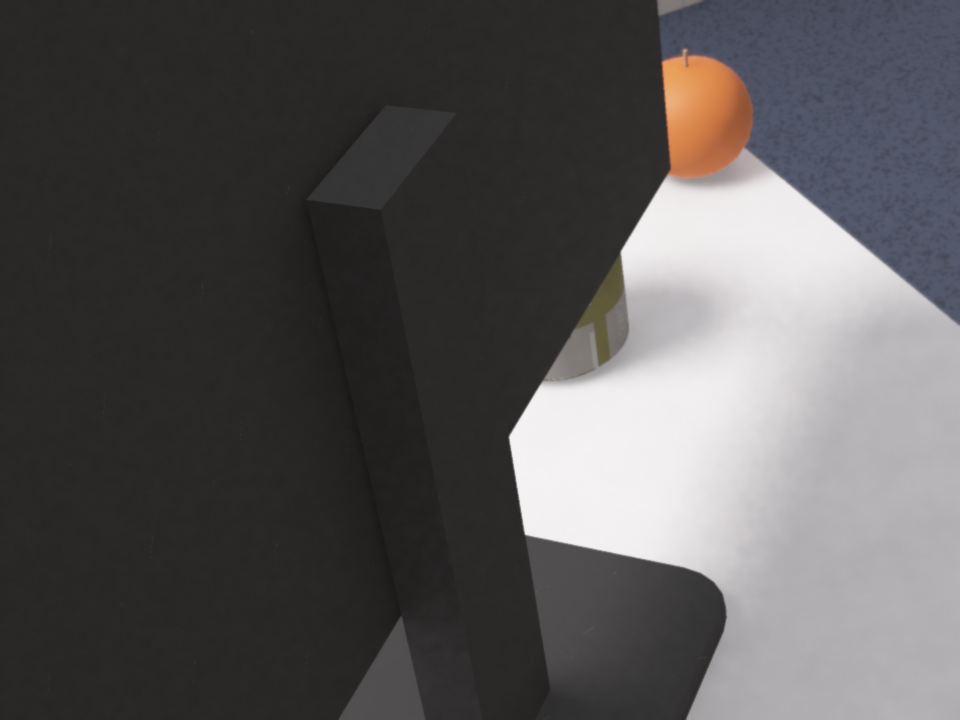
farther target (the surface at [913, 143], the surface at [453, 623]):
The surface at [913, 143].
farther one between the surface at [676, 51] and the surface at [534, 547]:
The surface at [676, 51].
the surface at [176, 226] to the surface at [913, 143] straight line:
70.8 inches.
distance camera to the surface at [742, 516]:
32.1 inches.
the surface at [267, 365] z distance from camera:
21.3 inches.
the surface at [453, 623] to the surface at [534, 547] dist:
6.4 inches.
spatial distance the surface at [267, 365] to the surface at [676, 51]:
76.6 inches.
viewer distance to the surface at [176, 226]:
19.1 inches.
